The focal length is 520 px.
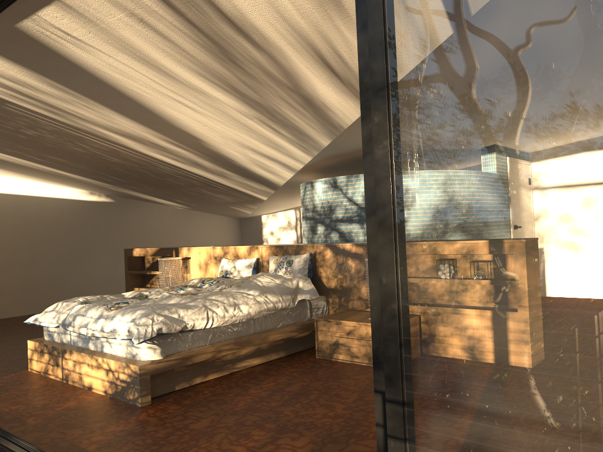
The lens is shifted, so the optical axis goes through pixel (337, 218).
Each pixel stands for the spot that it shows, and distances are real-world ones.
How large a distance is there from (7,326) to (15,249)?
1.49 m

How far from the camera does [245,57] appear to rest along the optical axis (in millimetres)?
3494

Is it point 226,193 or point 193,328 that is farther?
point 226,193

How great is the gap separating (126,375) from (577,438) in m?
3.23

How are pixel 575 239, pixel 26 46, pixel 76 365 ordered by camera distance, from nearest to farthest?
1. pixel 575 239
2. pixel 26 46
3. pixel 76 365

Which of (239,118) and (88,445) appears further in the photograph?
(239,118)

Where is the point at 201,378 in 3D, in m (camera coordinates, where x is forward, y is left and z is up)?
(3.93, 1.03, -1.21)

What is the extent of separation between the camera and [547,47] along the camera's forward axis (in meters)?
1.05

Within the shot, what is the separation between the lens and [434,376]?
48.2 inches

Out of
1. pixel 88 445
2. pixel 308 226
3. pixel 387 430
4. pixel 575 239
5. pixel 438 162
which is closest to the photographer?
pixel 575 239

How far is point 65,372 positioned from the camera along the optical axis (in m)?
4.13

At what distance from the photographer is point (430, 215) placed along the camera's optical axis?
48.2 inches

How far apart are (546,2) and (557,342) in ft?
2.26

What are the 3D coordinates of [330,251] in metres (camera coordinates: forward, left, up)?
(5.15, 0.08, -0.32)

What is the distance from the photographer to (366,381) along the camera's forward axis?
3.78 metres

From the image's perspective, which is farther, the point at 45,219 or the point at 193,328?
the point at 45,219

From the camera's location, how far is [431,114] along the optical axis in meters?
1.22

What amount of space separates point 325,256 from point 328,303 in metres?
0.47

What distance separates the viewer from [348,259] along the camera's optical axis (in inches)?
197

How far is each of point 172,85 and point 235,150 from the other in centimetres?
183

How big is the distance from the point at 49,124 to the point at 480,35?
5216mm

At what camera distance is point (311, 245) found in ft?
17.4

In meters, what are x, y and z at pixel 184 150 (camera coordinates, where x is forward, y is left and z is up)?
(5.99, 1.76, 0.77)
